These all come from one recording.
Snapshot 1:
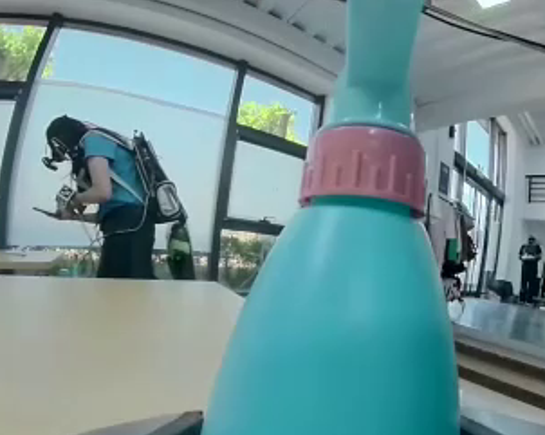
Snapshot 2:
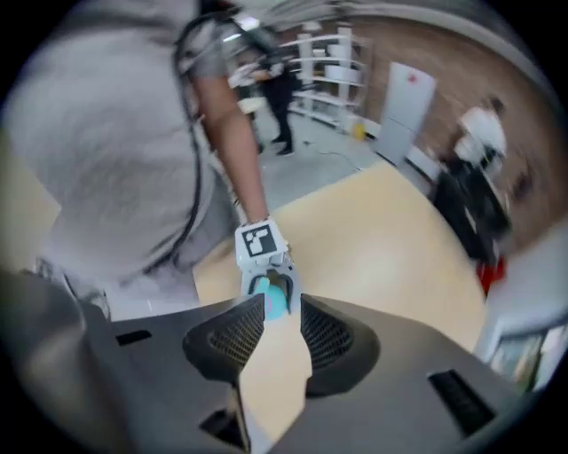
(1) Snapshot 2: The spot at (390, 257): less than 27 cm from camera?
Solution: no
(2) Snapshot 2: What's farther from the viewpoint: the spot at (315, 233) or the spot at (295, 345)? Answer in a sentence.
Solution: Of the two, the spot at (315, 233) and the spot at (295, 345), the farther is the spot at (315, 233).
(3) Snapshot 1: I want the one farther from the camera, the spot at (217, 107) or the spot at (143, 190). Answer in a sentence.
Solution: Of the spot at (217, 107) and the spot at (143, 190), the one sitting further away is the spot at (217, 107).
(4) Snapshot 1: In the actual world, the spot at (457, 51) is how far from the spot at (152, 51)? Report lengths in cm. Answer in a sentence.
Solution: In the real scene, the spot at (457, 51) and the spot at (152, 51) are separated by 273 cm, point to point.
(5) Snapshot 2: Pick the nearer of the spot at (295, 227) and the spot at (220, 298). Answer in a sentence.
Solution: Between the spot at (295, 227) and the spot at (220, 298), the one that comes first in depth is the spot at (220, 298).
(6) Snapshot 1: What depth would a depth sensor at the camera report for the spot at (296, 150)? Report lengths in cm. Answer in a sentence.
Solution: The spot at (296, 150) sits 286 cm from the camera.
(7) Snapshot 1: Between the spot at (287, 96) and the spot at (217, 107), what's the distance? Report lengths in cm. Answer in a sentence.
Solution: Going straight from the spot at (287, 96) to the spot at (217, 107) covers 77 cm.
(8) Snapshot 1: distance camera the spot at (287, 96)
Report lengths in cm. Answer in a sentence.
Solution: The spot at (287, 96) lies at roughly 288 cm from the camera.
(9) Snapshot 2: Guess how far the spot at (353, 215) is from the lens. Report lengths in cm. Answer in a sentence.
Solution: The depth at the spot at (353, 215) is 42 cm.
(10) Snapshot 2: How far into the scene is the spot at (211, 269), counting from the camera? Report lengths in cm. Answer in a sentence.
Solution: Looking through the camera, the spot at (211, 269) is about 36 cm away.
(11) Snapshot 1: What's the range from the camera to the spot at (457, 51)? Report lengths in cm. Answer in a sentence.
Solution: The distance from the camera to the spot at (457, 51) comes out to 212 cm.
